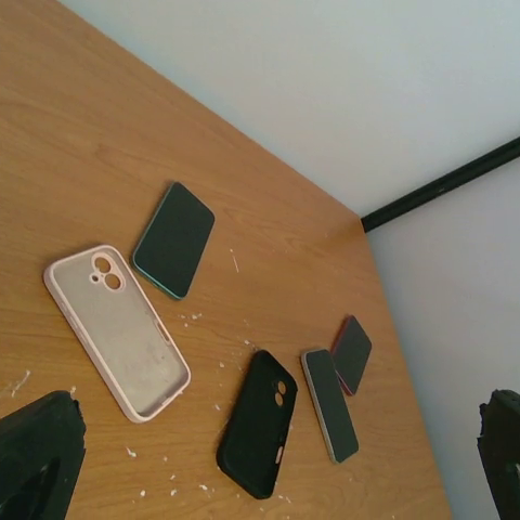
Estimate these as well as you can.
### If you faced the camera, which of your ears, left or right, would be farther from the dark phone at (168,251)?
left

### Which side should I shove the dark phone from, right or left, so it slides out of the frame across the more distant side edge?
left

